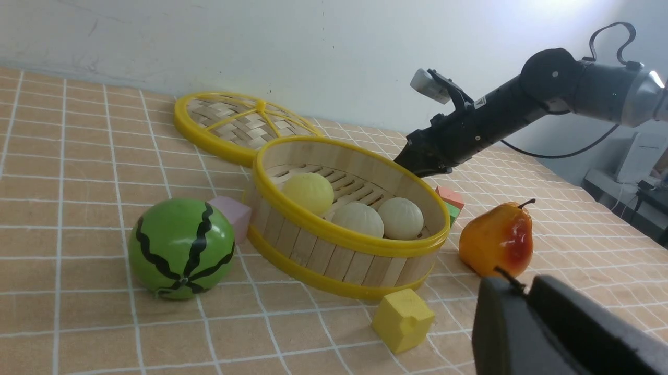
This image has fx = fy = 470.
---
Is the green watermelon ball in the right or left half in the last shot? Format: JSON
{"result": "left"}
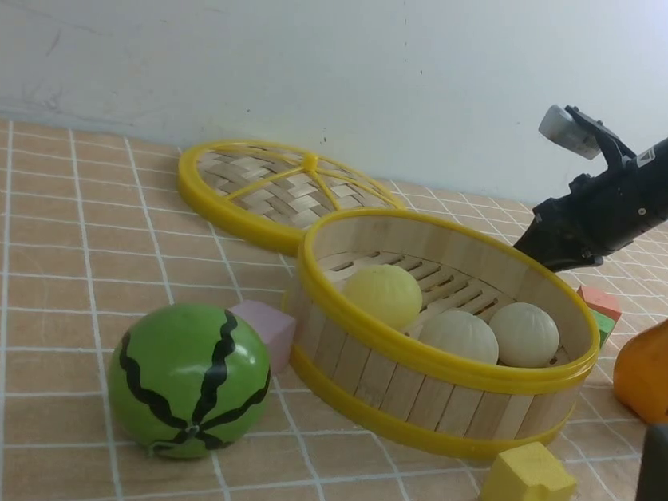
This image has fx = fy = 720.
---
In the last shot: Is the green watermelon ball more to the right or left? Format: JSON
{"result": "left"}
